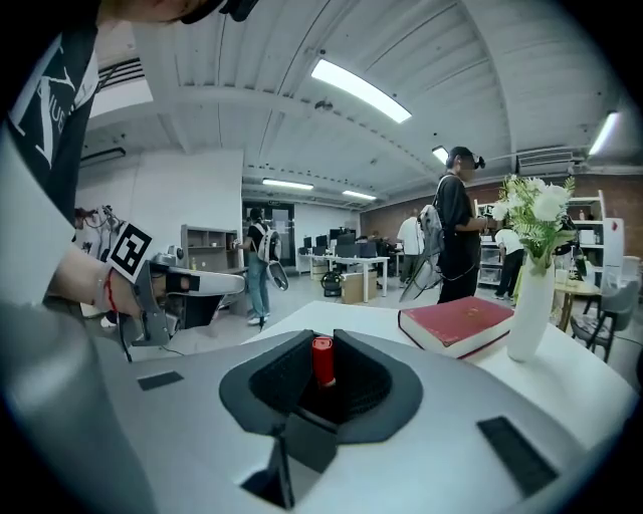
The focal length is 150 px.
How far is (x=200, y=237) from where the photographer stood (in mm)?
1697

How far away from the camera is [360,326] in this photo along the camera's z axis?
1.267 feet

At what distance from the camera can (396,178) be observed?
3.64 meters

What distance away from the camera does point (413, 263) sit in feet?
9.57

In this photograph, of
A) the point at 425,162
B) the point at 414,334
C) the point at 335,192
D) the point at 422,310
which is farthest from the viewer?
the point at 335,192

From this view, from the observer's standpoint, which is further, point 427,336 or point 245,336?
point 245,336

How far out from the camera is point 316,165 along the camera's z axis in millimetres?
3160

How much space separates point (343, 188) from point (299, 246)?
84.44 inches

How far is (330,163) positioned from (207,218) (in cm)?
271.7

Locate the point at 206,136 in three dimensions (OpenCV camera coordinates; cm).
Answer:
(-187.6, -195.8, 172.5)

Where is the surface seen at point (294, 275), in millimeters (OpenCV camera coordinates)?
(-859, 634, 4801)

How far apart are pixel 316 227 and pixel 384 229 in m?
2.23

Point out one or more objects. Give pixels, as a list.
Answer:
- pen (322,364)

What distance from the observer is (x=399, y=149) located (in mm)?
2393

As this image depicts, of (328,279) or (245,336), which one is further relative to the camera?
(328,279)

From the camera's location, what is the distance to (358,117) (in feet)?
5.79

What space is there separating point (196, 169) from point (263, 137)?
50.34 inches

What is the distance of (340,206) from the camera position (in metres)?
4.75
